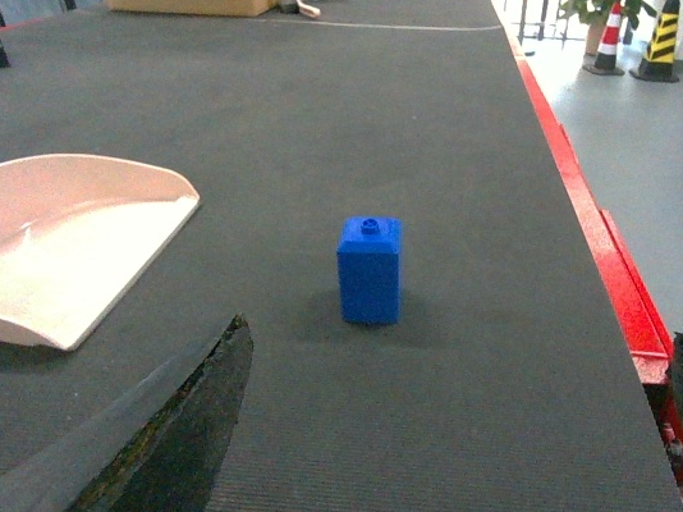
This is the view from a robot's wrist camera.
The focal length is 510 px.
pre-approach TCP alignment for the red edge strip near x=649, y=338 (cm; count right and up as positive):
[17.5, -21.5]
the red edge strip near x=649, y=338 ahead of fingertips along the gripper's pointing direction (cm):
23.0
